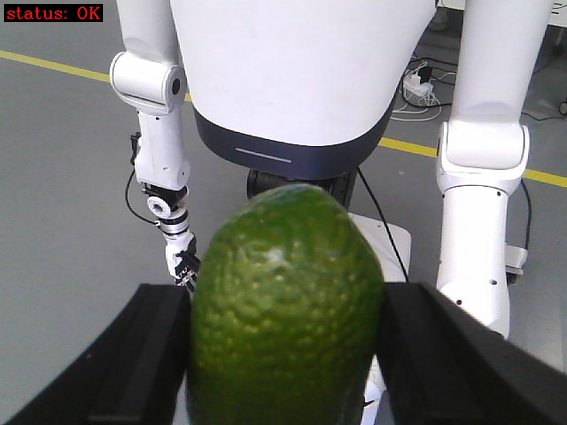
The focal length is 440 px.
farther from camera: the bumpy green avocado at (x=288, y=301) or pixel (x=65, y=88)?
pixel (x=65, y=88)
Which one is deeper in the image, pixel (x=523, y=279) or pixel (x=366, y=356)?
pixel (x=523, y=279)
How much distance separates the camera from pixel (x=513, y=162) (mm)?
about 512mm
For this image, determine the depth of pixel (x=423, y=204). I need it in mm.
about 1581mm
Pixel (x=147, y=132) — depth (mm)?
about 732mm
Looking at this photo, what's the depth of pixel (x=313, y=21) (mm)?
about 412mm
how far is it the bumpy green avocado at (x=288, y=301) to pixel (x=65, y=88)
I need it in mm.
about 2400mm
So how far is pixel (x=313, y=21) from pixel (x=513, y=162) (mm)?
about 288mm
